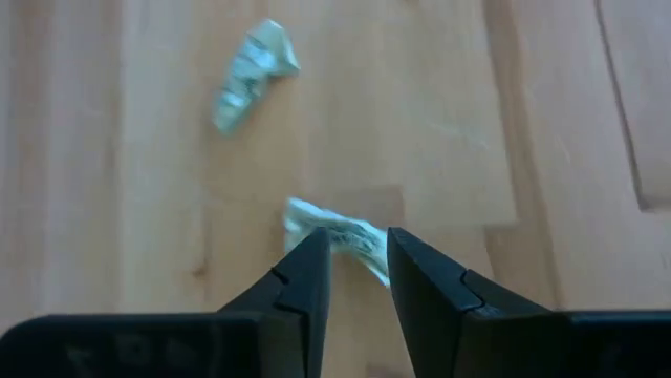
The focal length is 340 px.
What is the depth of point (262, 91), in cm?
15.7
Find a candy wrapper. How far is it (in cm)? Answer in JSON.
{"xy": [264, 61], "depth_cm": 15.4}
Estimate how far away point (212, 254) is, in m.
0.15
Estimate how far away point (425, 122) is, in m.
0.14
